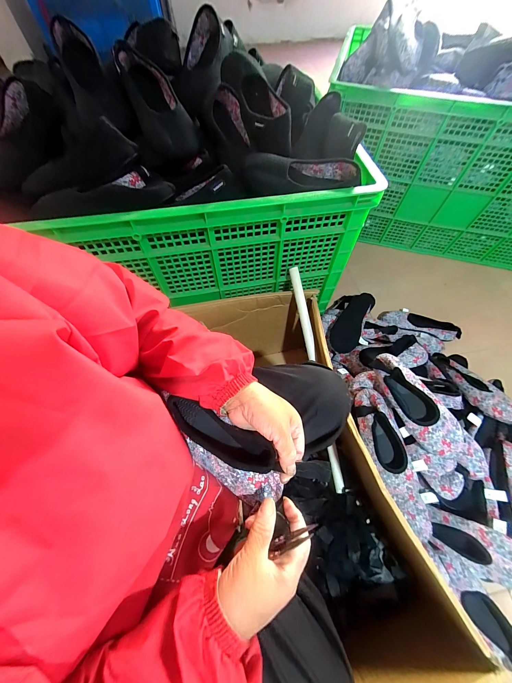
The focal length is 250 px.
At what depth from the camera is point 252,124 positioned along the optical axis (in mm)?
569

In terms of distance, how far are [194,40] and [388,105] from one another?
0.59m

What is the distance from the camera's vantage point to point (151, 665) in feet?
0.71

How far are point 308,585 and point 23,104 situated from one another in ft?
3.68

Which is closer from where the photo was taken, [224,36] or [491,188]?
[224,36]

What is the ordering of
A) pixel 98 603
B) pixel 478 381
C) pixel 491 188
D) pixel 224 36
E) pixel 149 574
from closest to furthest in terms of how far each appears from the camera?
pixel 98 603 → pixel 149 574 → pixel 224 36 → pixel 478 381 → pixel 491 188

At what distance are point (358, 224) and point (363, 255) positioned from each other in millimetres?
667

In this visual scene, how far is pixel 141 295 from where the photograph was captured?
0.36 m

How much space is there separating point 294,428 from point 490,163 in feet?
3.73

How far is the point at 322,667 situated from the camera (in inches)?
13.07

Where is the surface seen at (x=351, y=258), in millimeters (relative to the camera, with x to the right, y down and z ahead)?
(434, -377, 1148)

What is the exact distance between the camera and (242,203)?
0.48m

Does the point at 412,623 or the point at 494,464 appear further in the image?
the point at 494,464

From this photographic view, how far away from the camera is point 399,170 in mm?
913

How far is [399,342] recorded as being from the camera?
73.7cm

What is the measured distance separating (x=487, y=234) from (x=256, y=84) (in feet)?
3.48

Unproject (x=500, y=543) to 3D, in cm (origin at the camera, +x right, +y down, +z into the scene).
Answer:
(53.2, 44.0, 54.7)

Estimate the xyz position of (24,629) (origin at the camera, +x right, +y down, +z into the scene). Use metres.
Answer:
(-0.144, 0.179, 0.156)

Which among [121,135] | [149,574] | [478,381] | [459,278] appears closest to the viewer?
[149,574]

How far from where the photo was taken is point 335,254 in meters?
0.66

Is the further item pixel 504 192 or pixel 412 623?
pixel 504 192

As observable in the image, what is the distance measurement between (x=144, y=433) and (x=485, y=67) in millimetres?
1468

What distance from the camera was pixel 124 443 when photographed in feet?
0.65
